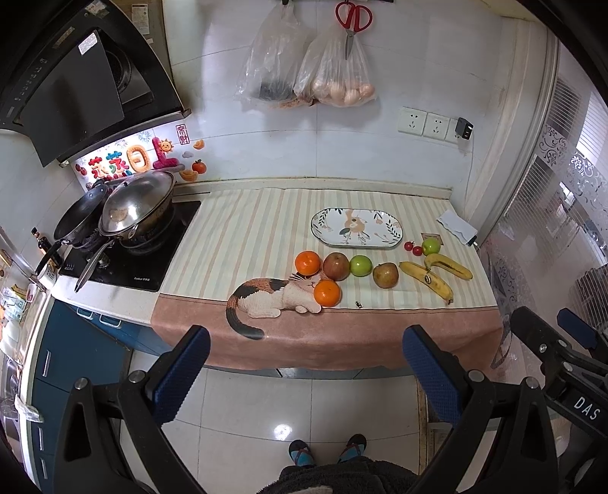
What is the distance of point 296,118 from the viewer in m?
0.638

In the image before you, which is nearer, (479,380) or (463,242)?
(479,380)

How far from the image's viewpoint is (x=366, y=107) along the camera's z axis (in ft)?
1.937

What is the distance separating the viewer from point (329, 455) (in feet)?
2.826

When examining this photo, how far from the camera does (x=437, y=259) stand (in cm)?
59.0

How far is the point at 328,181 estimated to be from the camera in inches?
32.08

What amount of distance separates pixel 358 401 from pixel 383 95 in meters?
1.335

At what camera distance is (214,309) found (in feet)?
1.786

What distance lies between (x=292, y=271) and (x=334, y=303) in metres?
0.150

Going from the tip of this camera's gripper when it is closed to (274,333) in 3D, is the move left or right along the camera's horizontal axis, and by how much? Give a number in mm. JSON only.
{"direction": "left", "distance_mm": 72}

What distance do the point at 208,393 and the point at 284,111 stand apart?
1358mm

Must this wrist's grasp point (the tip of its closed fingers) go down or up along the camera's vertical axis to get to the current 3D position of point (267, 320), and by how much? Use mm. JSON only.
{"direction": "down", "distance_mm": 109}

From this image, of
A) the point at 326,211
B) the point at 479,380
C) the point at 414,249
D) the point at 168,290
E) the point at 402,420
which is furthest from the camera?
the point at 402,420

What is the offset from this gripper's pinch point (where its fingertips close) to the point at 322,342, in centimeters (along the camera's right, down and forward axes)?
(3.8, 15.4, 36.6)

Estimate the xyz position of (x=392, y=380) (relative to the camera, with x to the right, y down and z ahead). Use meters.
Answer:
(0.477, 0.670, 1.096)

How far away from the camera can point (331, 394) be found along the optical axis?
3.509 ft

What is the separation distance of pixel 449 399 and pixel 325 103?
0.679 m

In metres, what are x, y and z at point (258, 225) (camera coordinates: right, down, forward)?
(-0.149, -0.104, 0.725)

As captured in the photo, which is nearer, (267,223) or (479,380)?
(479,380)

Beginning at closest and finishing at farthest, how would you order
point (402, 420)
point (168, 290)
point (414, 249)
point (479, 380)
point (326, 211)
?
point (479, 380) → point (168, 290) → point (414, 249) → point (326, 211) → point (402, 420)

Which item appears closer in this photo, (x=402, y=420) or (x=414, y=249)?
(x=414, y=249)

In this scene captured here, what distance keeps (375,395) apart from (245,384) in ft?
2.301

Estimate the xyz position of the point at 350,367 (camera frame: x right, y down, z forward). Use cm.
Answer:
(12.4, 30.0, 58.5)

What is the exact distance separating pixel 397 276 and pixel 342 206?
0.336 m

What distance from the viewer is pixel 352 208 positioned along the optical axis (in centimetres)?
77.5

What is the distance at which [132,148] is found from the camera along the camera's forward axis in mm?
674

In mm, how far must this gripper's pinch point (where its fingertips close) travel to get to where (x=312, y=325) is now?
403
